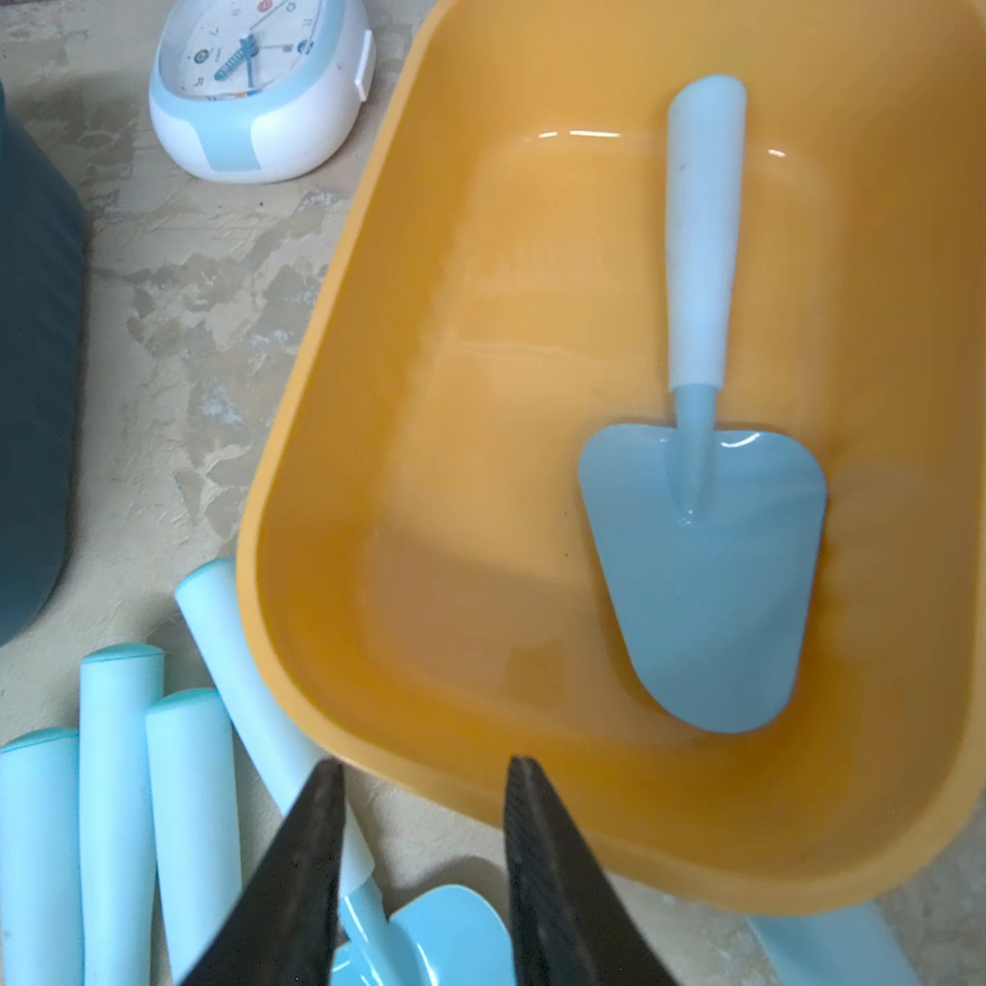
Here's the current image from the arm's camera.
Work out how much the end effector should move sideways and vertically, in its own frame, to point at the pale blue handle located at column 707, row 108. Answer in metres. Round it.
The gripper should go 0.10 metres right and 0.11 metres up.
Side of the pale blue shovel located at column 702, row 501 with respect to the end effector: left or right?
Confirmed: right.
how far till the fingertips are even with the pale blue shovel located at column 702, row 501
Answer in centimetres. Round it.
Roughly 9 centimetres ahead of the tips.
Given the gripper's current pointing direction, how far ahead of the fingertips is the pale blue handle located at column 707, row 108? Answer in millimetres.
Approx. 163 millimetres.
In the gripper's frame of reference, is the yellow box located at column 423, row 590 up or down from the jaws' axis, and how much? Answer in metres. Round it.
The gripper's vertical error to the yellow box located at column 423, row 590, expressed in its own frame, is 0.03 metres down.
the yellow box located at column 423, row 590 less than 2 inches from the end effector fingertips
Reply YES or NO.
NO.
